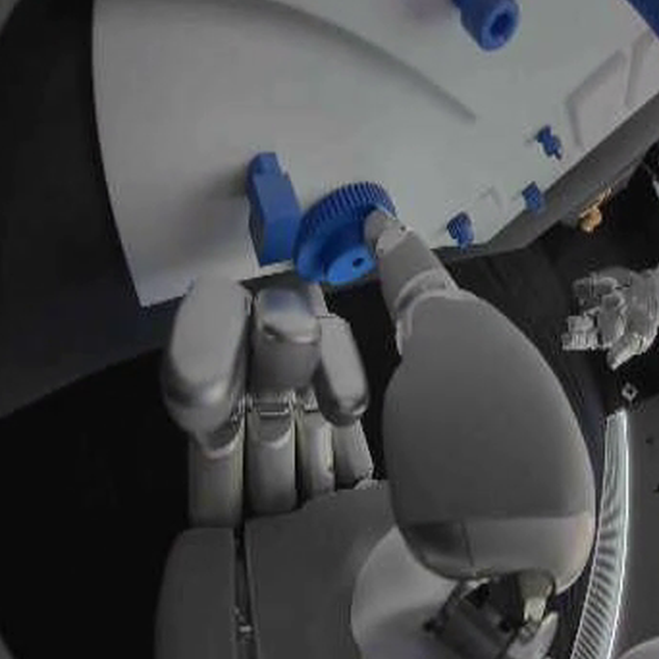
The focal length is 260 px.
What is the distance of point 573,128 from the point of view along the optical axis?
0.128 meters

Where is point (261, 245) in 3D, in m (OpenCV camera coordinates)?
(-0.023, -0.022, 0.083)

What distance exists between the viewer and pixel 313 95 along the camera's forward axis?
0.074m

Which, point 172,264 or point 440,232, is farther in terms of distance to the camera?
point 440,232

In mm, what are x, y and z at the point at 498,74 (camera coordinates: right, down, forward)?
(69, -92, 77)

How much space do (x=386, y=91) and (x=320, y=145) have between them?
1.18 inches

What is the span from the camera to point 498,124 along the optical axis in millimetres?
110

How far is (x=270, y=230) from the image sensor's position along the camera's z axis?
0.254 feet

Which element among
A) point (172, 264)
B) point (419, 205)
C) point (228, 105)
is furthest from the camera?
point (419, 205)

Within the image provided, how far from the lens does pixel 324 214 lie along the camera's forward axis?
118mm

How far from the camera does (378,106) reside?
8.6cm

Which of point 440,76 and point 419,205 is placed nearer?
point 440,76

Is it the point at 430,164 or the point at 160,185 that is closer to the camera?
the point at 160,185

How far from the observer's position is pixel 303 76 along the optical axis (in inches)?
2.63

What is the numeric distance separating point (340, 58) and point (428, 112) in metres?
0.051

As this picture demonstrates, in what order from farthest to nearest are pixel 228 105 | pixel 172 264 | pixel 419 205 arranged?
pixel 419 205 → pixel 172 264 → pixel 228 105

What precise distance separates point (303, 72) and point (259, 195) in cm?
3.4

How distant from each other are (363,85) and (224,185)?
5.8 centimetres

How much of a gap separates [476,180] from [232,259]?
17.3cm

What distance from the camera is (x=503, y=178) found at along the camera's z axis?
0.174 m

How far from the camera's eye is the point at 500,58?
0.069 meters

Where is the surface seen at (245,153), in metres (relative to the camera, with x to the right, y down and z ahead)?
(-0.031, -0.049, 0.082)
